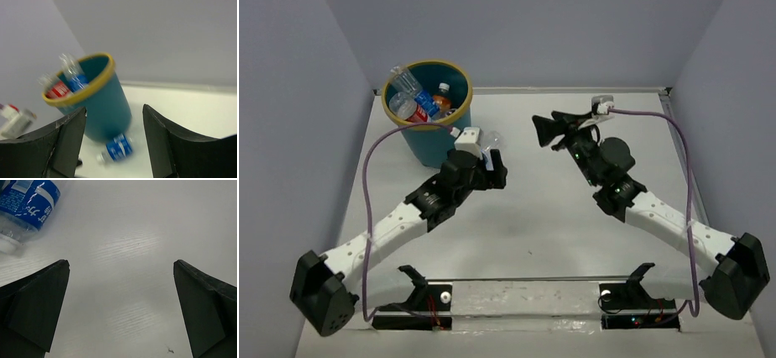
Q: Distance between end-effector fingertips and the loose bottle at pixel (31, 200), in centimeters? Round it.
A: 17
